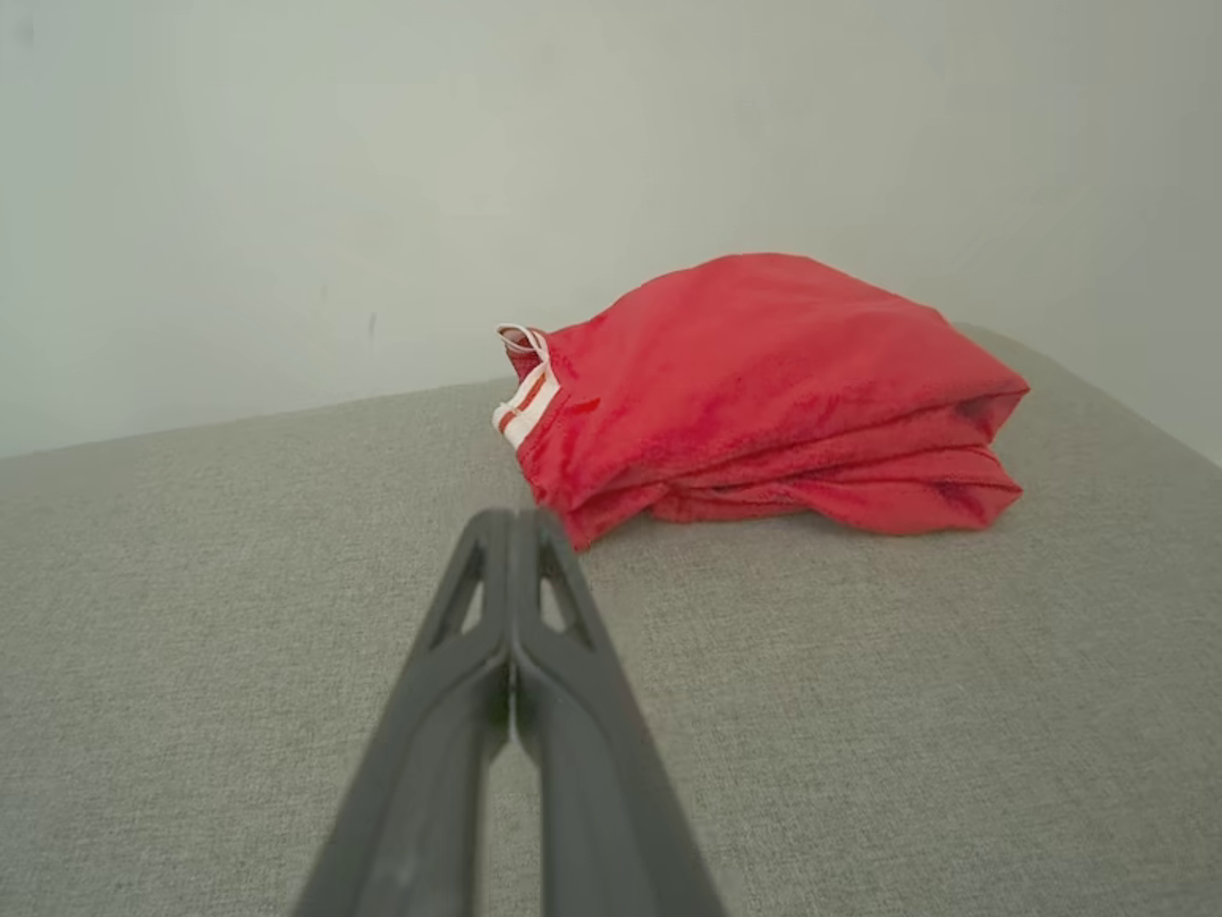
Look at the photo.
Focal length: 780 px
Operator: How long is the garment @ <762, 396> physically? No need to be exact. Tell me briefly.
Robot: Best guess, 0.21 m.
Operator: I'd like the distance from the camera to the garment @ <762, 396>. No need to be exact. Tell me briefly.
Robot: Around 0.31 m.
